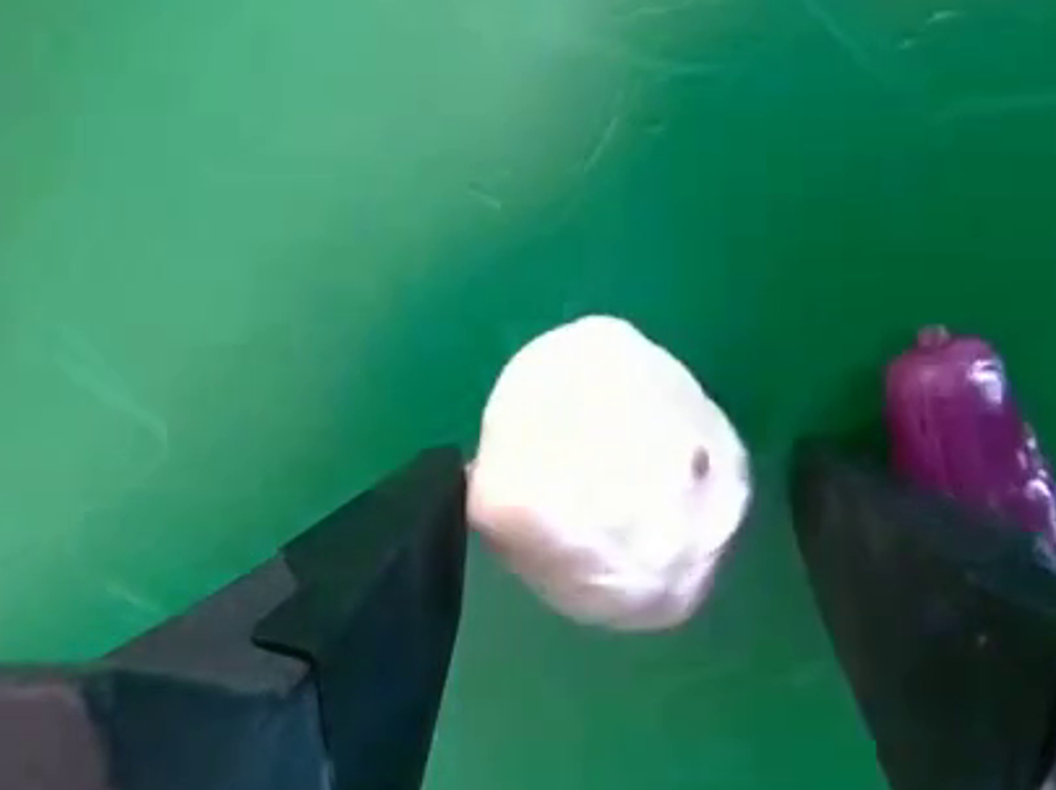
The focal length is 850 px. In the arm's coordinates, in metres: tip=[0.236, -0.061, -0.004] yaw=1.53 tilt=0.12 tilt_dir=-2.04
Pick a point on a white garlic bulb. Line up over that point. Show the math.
White garlic bulb: at (608, 470)
Going straight down, the gripper lands at: (627, 488)
Offset right in the image: about -0.002 m
Offset up in the image: about 0.007 m
Image right, in the arm's axes = (cos(yaw), sin(yaw)) = (cos(1.53), sin(1.53)) = (0.041, 0.999)
Image up, in the arm's axes = (-sin(yaw), cos(yaw)) = (-0.999, 0.041)
Move = offset right * image right + offset up * image up = -0.002 * (0.041, 0.999) + 0.007 * (-0.999, 0.041) = (-0.007, -0.002) m
Target = tip + move = (0.236, -0.061) + (-0.007, -0.002) = (0.229, -0.063) m
Distance to move = sqrt((-0.007)^2 + (-0.002)^2) = 0.007 m
Lined up to begin with (within 0.02 m)? 0.007 < 0.02, so yes
